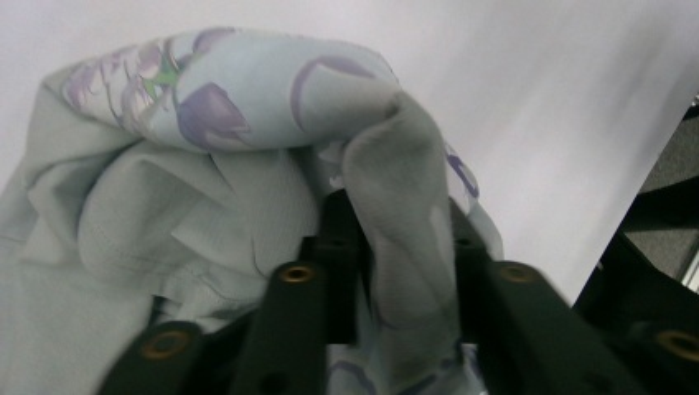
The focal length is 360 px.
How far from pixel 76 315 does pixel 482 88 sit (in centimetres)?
26.0

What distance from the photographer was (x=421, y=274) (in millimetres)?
75

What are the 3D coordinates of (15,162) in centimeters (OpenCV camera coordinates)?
(-16.9, -1.8, 18.0)

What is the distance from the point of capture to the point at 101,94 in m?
0.134

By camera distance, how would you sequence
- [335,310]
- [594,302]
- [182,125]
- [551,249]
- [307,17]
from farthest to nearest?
[594,302] > [551,249] > [307,17] > [182,125] > [335,310]

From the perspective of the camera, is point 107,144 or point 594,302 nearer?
point 107,144

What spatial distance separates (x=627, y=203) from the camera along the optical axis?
24.7cm

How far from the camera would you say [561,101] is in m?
0.240

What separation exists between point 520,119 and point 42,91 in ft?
0.884

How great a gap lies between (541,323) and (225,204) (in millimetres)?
124

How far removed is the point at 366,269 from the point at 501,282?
0.029 meters

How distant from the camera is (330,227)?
9.0cm

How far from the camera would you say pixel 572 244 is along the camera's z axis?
237 mm

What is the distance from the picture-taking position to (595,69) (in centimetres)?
24.7

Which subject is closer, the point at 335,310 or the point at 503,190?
the point at 335,310

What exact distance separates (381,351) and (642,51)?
30.2 centimetres

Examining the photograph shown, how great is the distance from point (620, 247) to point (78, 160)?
1.592 ft

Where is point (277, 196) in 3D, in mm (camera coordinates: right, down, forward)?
(-24, 0, 120)

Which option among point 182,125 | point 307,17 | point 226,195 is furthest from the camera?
point 307,17

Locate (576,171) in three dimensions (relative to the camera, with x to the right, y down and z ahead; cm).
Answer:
(15.3, -1.8, 24.0)

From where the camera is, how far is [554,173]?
0.237 m

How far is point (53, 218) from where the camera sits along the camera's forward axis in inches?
6.25
